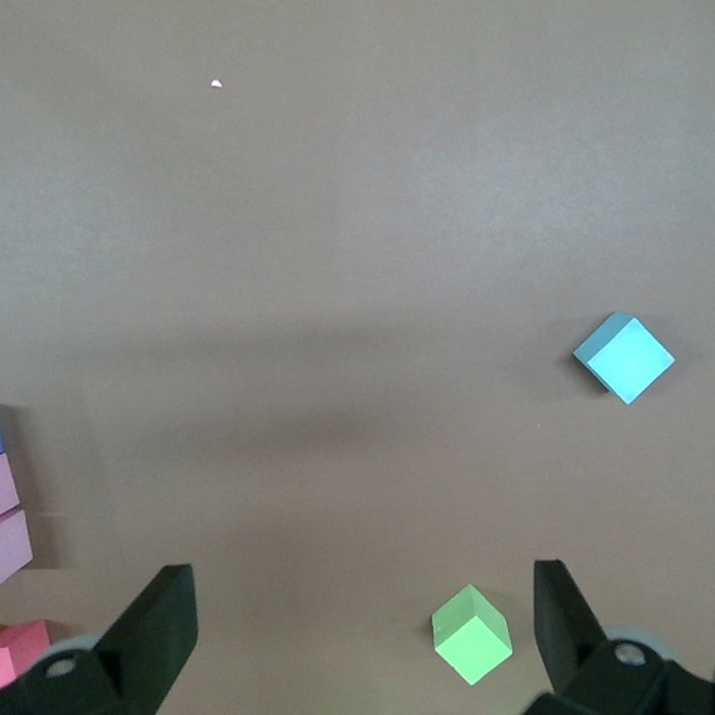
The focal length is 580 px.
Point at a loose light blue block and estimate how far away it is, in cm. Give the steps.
Pixel: (623, 359)
Edges: (597, 329), (652, 384)
Apparent size = √((652 - 597)² + (384 - 329)²) = 78 px
True size ≈ 7.4 cm
Depth = focal length · true size / apparent size = 580 · 7.4 / 78 = 55.0 cm
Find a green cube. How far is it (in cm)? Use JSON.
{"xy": [471, 636], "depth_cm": 59.9}
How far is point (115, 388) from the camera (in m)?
0.63
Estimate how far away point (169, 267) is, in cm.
60.0
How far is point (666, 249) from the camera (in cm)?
57.6
